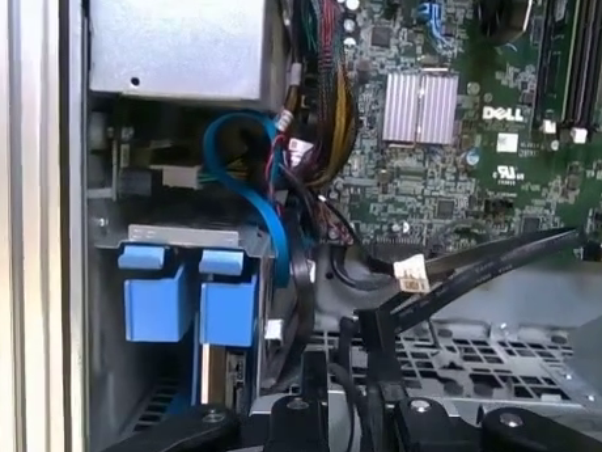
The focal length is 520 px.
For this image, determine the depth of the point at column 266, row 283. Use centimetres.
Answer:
Its depth is about 22.7 centimetres.
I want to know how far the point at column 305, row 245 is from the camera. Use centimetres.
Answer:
It's roughly 25.3 centimetres from the lens.
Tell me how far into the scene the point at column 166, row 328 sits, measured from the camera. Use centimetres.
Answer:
Looks like 21.1 centimetres.
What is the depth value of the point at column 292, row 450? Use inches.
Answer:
That's 3.7 inches.
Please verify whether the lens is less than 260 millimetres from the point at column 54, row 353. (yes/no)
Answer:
No.
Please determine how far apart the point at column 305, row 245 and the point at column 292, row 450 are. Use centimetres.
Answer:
Roughly 16.1 centimetres.
